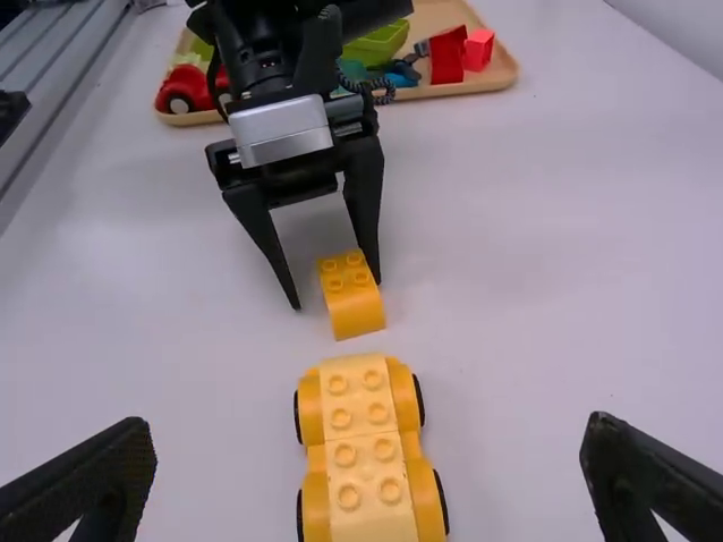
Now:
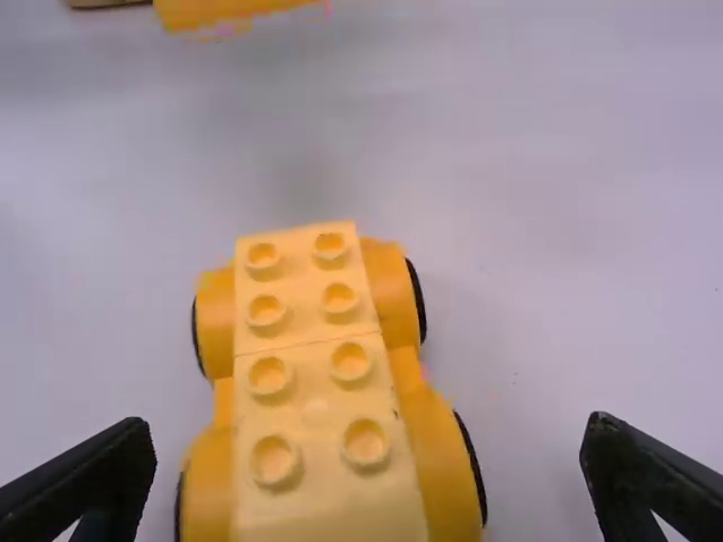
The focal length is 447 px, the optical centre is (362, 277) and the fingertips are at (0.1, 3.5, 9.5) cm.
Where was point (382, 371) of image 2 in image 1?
[398, 452]
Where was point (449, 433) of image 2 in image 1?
[430, 484]
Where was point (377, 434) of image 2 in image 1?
[396, 485]
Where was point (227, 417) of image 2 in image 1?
[320, 472]
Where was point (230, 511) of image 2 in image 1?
[328, 520]
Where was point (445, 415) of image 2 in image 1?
[429, 473]
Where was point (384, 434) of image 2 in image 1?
[399, 486]
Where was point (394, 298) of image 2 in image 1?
[406, 405]
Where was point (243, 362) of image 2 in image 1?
[329, 444]
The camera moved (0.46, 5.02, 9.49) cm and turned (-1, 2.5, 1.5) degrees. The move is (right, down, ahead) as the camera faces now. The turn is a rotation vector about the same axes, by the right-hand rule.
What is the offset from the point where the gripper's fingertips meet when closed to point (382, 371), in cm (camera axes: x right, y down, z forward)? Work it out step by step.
Same point in image 1: (398, 452)
Lens distortion: small
Corrected for the turn = (398, 452) rotated by (1, -2.5, -1.5) degrees = (383, 442)
Shift in y = 442 − 371 = 71 px
Pixels from centre = 442 − 277 = 165 px
Depth = (focal length × move down − pixels from centre × move ahead) / shift = (447 × 5.02 − 165 × 9.49) / 71 = (2243.94 − 1565.85) / 71 = 678.09 / 71 = 9.6 cm
Right of the camera = (x − centre x) × depth / focal length = (382 − 362) × 9.6 / 447 = 0.4 cm
Down from the camera = (y − centre y) × depth / focal length = (371 − 277) × 9.6 / 447 = 2.0 cm
Offset = (right, down, depth) − fingertips = (0.4, 2.0, 9.6) − (0.1, 3.5, 9.5) = (0.3, -1.5, 0.1) cm
Between the fingers? maybe
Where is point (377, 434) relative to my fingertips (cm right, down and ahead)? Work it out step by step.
Same point in image 1: (396, 485)
Lens distortion: small
Corrected for the turn = (396, 485) rotated by (1, -2.5, -1.5) degrees = (382, 474)
Shift in y = 474 − 434 = 40 px
Pixels from centre = 474 − 277 = 197 px
Depth = (focal length × move down − pixels from centre × move ahead) / shift = (447 × 5.02 − 197 × 9.49) / 40 = (2243.94 − 1869.53) / 40 = 374.41 / 40 = 9.4 cm
Right of the camera = (x − centre x) × depth / focal length = (377 − 362) × 9.4 / 447 = 0.3 cm
Down from the camera = (y − centre y) × depth / focal length = (434 − 277) × 9.4 / 447 = 3.3 cm
Offset = (right, down, depth) − fingertips = (0.3, 3.3, 9.4) − (0.1, 3.5, 9.5) = (0.2, -0.2, -0.1) cm
Between the fingers? yes
